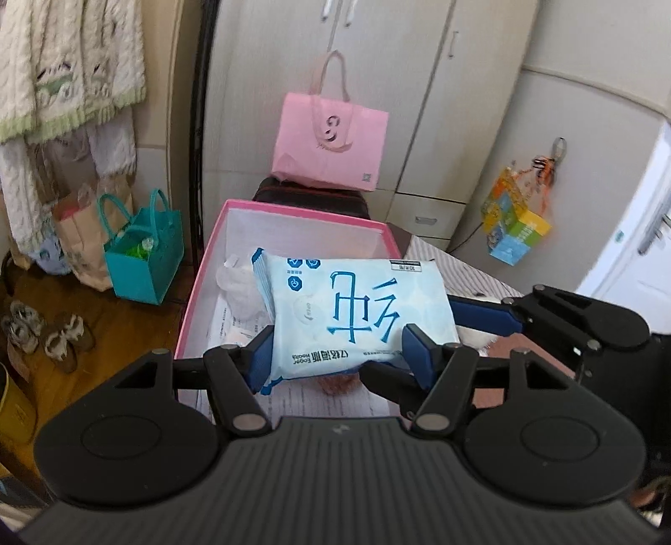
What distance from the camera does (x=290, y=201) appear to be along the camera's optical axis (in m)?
0.896

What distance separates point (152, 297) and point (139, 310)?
29.1 centimetres

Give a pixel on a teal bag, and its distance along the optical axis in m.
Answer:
[144, 256], 0.845 m

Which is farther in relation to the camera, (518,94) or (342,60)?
(518,94)

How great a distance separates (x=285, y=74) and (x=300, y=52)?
0.273ft

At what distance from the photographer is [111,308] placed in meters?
1.009

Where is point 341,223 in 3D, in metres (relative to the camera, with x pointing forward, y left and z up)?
(0.389, -0.003, 0.044)

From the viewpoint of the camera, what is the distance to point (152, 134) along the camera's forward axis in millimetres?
943

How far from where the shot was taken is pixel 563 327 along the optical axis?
0.425 ft

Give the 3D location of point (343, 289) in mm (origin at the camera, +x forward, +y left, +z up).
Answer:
(159, -2, -15)

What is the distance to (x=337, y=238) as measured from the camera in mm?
401

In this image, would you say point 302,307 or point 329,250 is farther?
point 329,250

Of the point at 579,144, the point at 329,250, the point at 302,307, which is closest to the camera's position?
the point at 302,307

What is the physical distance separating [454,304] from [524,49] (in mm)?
1206

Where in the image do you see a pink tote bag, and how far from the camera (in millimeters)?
(331,142), 871 millimeters

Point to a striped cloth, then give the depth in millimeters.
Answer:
(461, 268), 586 millimeters

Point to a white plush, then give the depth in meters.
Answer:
(239, 284), 0.338 meters

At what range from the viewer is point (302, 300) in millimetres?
149

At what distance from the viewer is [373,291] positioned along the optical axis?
0.163 m

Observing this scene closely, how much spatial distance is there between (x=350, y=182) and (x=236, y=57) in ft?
1.725

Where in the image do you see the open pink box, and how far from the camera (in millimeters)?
[302,212], 374 millimeters

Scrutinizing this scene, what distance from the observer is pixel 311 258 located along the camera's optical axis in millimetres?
414
